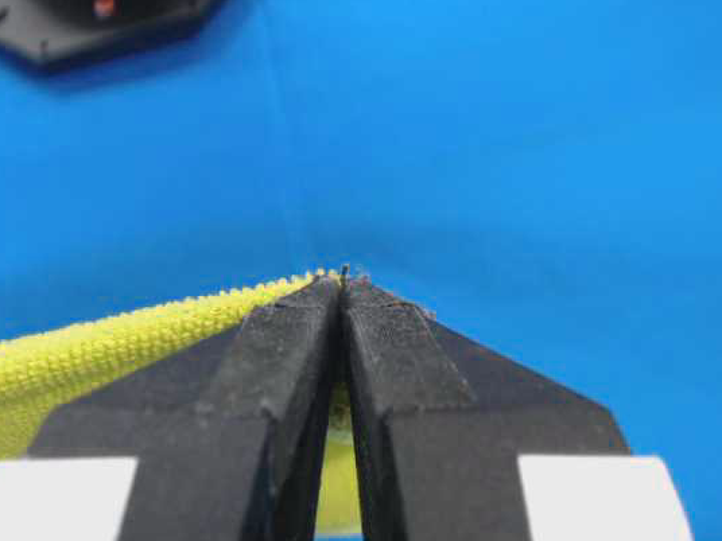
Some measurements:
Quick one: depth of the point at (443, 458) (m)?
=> Approx. 0.087 metres
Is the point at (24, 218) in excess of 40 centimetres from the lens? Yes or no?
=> No
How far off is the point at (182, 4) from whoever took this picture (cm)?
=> Approx. 35.2 centimetres
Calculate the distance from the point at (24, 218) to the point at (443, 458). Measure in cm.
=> Approx. 27.1 centimetres
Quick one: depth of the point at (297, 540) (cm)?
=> Approx. 11.9 centimetres
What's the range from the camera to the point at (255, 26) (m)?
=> Approx. 0.355 metres
